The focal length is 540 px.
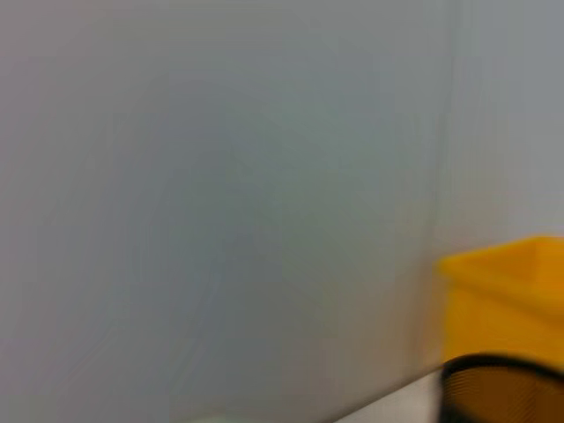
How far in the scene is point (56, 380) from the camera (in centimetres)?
27.7

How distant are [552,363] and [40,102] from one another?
349 millimetres

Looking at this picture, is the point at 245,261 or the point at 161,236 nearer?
the point at 161,236

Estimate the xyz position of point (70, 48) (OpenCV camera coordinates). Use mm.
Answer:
(-93, -74, 244)

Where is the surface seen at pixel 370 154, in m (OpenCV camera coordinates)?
(0.067, -0.042, 0.381)

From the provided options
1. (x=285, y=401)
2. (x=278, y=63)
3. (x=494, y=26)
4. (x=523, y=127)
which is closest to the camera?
(x=278, y=63)

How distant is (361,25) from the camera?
348mm

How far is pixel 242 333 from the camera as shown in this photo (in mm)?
344

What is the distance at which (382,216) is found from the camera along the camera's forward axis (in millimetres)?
404

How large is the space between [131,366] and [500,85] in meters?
0.367

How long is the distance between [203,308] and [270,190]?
0.083 meters

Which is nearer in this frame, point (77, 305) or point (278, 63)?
point (77, 305)

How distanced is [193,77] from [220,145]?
0.040 meters

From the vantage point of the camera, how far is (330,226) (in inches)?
14.65

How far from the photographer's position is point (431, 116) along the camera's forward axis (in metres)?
0.412

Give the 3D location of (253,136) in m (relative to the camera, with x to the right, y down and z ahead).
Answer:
(-0.014, -0.046, 0.316)

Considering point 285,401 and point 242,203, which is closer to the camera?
point 242,203

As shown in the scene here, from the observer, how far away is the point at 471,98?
437mm

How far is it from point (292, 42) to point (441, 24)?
14.1cm

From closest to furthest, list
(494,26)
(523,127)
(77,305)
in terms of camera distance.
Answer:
1. (77,305)
2. (494,26)
3. (523,127)

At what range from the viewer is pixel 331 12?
33.1 centimetres

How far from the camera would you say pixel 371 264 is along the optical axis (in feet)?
1.338

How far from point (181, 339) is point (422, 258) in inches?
8.75
